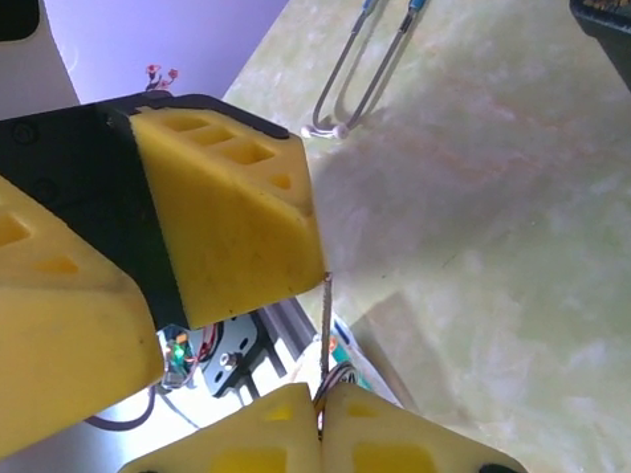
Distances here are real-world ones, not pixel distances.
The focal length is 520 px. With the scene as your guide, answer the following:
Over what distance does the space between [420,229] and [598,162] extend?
0.110m

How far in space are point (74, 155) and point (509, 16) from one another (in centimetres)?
31.7

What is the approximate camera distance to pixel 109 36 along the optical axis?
618mm

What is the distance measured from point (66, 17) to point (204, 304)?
598 mm

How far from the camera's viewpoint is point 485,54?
349 millimetres

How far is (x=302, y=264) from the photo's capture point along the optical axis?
0.096 meters

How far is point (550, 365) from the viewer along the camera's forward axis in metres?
0.247

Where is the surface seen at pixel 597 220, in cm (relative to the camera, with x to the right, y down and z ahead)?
(13.9, -0.8, 25.5)

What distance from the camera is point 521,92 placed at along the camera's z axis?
0.316 metres

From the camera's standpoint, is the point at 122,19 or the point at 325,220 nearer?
the point at 325,220

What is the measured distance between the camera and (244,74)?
0.623 meters

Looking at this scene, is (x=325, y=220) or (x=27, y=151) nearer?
(x=27, y=151)

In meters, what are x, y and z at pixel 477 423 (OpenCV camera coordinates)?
(0.081, 0.093, 0.262)

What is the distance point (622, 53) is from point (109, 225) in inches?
8.11

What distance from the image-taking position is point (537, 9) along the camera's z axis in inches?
12.99

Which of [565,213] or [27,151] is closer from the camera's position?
[27,151]

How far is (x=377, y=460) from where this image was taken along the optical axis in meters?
0.074

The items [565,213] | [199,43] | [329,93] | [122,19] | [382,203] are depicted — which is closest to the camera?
[565,213]

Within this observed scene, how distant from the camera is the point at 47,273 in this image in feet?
0.225

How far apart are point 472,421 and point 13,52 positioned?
251mm

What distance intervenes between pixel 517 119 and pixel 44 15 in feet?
0.870

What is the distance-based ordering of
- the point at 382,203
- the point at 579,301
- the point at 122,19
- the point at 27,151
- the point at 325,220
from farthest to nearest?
the point at 122,19 > the point at 325,220 > the point at 382,203 > the point at 579,301 > the point at 27,151

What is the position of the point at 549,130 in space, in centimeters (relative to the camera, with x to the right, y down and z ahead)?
(13.4, -6.1, 29.3)
